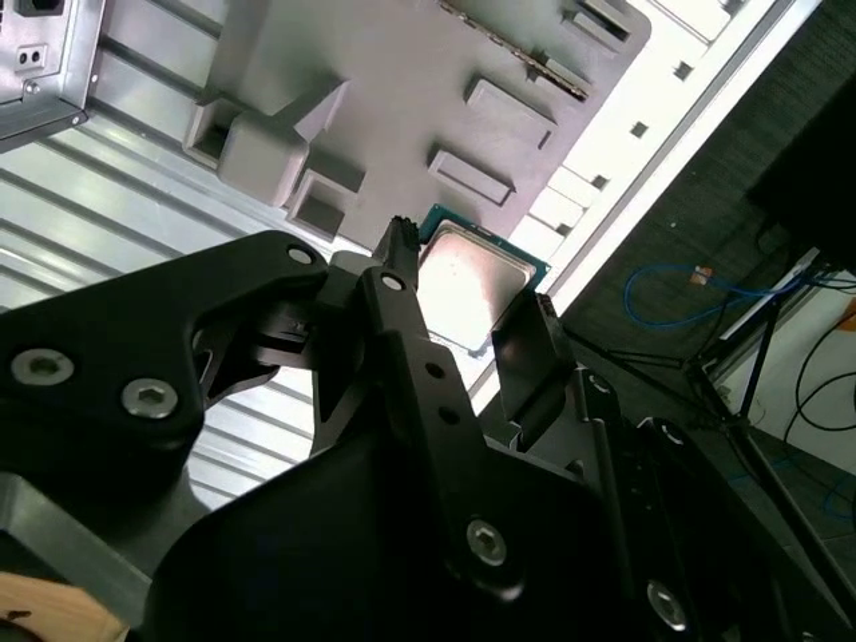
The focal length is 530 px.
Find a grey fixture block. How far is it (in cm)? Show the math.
Location: (512, 117)
Edge pixels: (470, 91), (549, 139)
Span in pixels = √((549 − 470)² + (139 − 91)²) = 92 px
True span ≈ 5.7 cm
Distance = focal length × true span / span in pixels = 530 × 5.7 / 92 = 32.8 cm
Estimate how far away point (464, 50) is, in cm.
30.8
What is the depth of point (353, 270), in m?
0.12
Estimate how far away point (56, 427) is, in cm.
5.9
